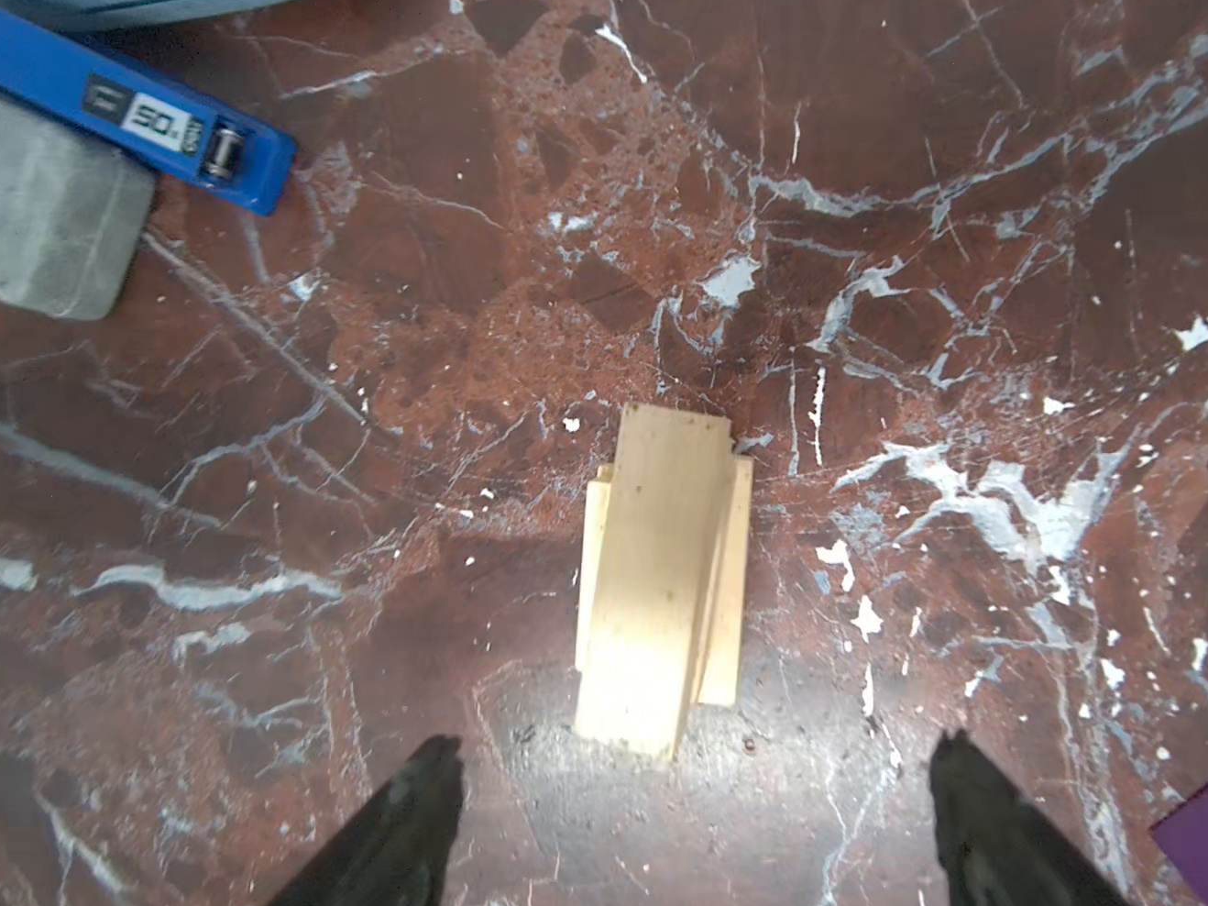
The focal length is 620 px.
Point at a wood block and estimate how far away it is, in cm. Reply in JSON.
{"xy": [672, 452], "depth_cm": 14.3}
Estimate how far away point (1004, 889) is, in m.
0.073
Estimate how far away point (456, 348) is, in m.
0.244
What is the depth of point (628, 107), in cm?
23.4
